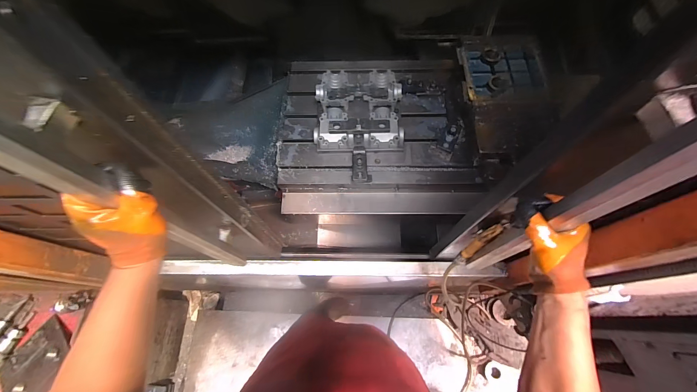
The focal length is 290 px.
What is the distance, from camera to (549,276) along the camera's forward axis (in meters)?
0.390

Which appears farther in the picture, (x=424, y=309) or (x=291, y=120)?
(x=424, y=309)

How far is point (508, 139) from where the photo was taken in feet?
2.679

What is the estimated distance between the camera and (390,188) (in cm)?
100.9

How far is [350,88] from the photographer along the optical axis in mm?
1047

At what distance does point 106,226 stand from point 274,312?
1283 mm

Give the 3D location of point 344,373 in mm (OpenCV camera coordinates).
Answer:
(-6, 227, 377)

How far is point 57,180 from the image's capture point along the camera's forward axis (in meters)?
0.292

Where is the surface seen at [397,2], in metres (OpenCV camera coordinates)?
(0.275, -1.084, 1.648)

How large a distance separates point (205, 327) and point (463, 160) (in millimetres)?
1411

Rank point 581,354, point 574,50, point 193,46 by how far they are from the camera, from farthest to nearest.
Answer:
point 193,46
point 574,50
point 581,354

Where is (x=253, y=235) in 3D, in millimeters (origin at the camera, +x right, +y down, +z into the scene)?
(-238, 100, 741)

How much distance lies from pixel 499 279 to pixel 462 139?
0.472 metres

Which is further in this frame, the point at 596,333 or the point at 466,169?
the point at 466,169

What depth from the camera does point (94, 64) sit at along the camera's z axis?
0.916 ft

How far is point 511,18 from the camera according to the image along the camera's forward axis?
5.677ft

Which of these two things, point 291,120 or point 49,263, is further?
point 291,120

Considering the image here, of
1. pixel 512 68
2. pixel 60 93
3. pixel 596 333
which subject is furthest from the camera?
pixel 512 68

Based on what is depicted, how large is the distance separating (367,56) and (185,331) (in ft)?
6.369

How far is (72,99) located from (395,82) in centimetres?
95.0

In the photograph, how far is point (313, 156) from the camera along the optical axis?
40.39 inches

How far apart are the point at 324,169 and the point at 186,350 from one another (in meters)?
1.383

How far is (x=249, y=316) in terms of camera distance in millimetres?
1468
